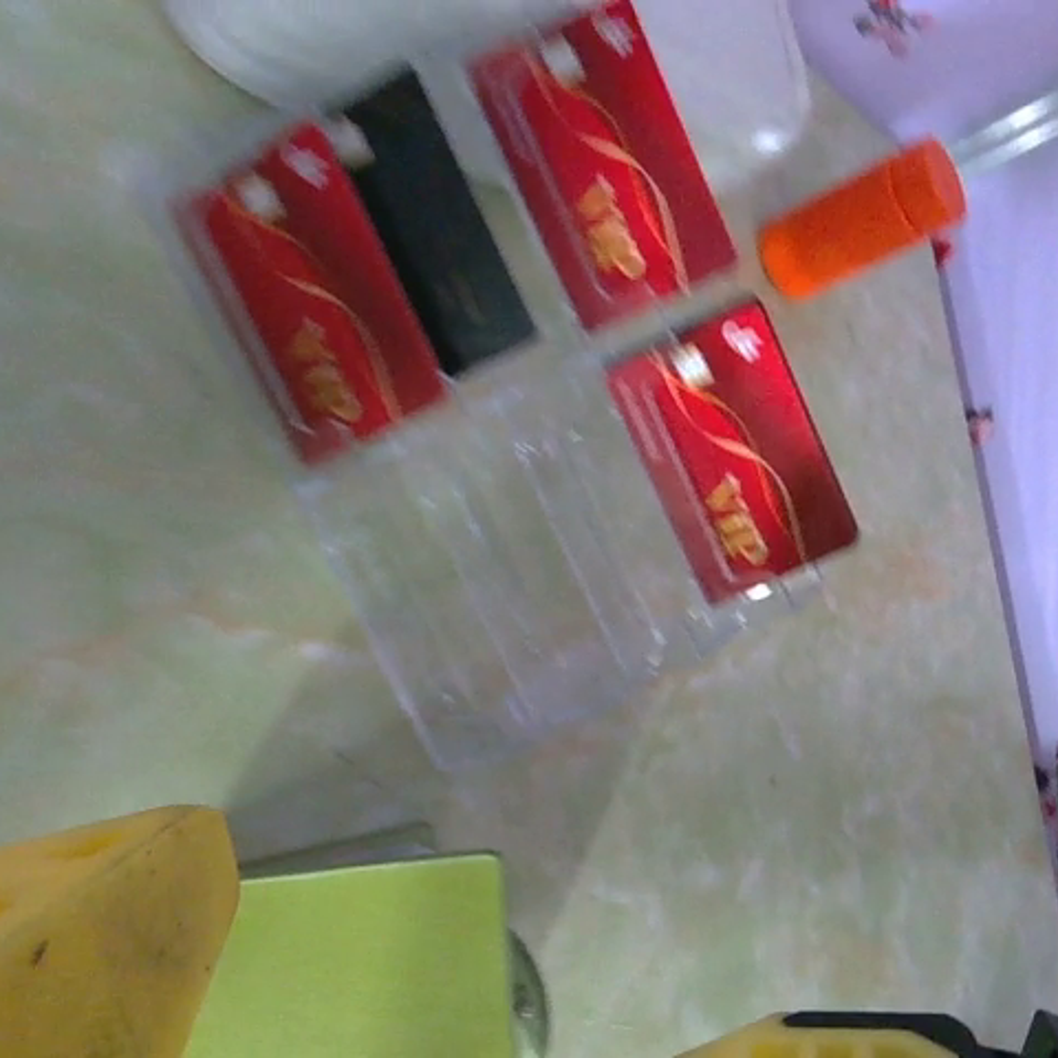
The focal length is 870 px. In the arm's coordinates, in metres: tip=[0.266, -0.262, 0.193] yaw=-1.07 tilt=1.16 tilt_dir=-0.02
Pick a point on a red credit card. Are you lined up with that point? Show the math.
Red credit card: pixel (710, 406)
Spot straight below the gripper: (96, 846)
Gap right in the picture ~ 0.115 m
Gap up in the picture ~ 0.135 m
Picture right, in the arm's axes = (cos(yaw), sin(yaw)) = (cos(-1.07), sin(-1.07)) = (0.480, -0.877)
Picture up, in the arm's axes = (-sin(yaw), cos(yaw)) = (0.877, 0.480)
Move = gap right * picture right + gap up * picture up = 0.115 * (0.480, -0.877) + 0.135 * (0.877, 0.480) = (0.174, -0.036) m
Target = tip + move = (0.266, -0.262) + (0.174, -0.036) = (0.440, -0.298) m
Distance to move = sqrt(0.174**2 + (-0.036)**2) = 0.178 m
Lined up (within 0.02 m)? 0.178 >= 0.02, so no
